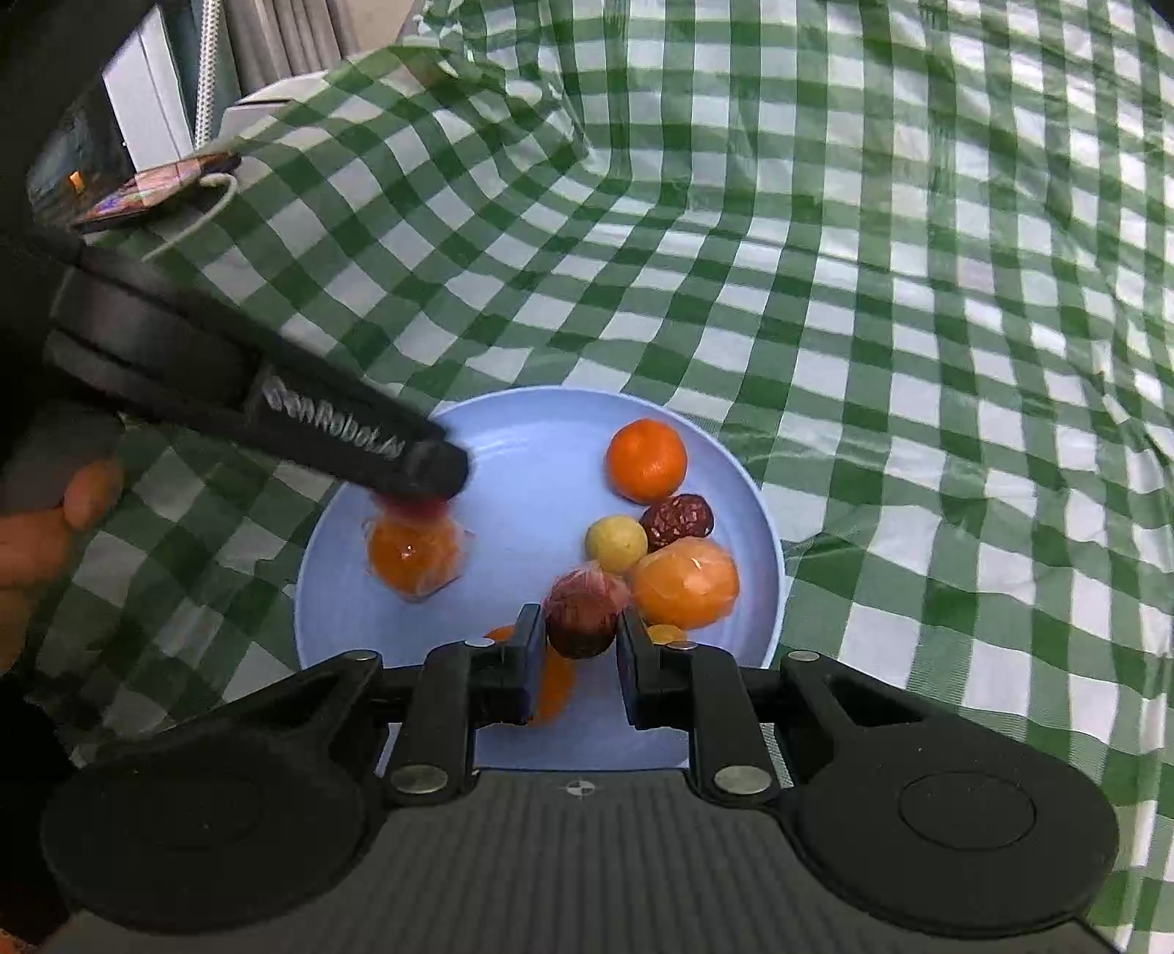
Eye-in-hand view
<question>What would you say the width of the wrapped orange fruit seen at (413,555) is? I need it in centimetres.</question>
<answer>About 4.0 centimetres, judging by the image.</answer>
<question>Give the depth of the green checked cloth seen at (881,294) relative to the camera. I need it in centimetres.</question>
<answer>The green checked cloth seen at (881,294) sits about 33.9 centimetres away.</answer>
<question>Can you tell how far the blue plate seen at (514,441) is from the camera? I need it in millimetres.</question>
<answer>That's 270 millimetres.</answer>
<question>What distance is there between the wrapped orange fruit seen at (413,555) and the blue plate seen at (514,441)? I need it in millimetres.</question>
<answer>Looks like 86 millimetres.</answer>
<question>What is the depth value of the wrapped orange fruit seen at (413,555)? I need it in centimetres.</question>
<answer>It's about 20.8 centimetres away.</answer>
